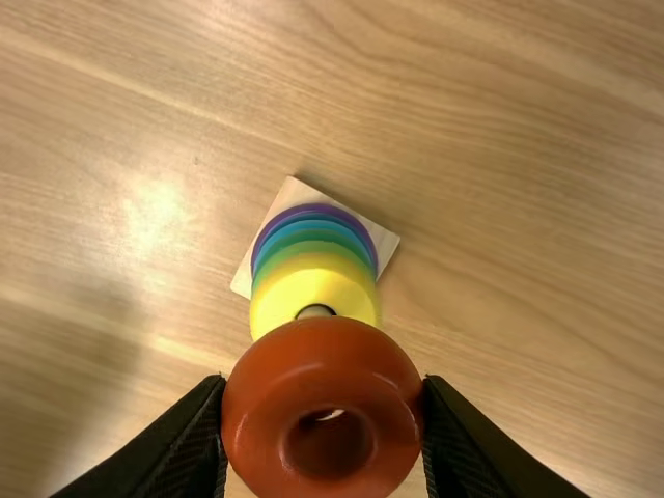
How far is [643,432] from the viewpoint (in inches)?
12.33

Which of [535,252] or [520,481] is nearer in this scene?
[520,481]

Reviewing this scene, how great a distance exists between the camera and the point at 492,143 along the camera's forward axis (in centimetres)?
27.0

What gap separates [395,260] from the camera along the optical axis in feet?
0.93

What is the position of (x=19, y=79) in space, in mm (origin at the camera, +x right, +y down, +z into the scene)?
(-196, -110, 255)

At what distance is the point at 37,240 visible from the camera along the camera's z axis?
274mm

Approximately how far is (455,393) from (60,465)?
1.122ft

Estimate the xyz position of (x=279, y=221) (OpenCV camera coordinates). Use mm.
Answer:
(-26, -17, 227)

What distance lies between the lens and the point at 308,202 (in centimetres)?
25.3

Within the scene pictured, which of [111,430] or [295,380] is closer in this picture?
[295,380]

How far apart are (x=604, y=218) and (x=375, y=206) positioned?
163 millimetres

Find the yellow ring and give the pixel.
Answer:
[271, 303]

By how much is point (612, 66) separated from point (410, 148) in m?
0.14

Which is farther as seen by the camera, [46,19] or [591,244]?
[591,244]

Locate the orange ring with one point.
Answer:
(323, 362)

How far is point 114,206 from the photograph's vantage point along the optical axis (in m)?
0.27

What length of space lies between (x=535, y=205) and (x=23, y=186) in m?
0.35

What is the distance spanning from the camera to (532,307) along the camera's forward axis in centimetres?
29.2

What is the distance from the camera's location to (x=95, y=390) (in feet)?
0.97
